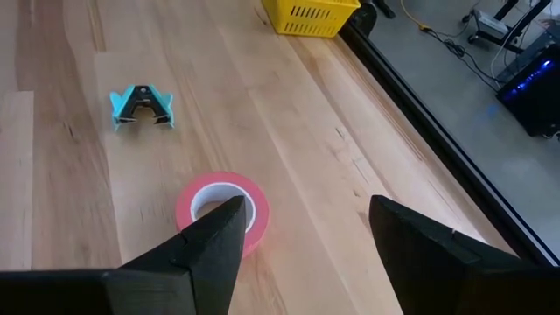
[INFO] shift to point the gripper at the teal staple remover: 131 millimetres left / 16 millimetres up
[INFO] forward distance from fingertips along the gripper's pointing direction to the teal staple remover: 140 millimetres
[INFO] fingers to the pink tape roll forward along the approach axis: 89 millimetres
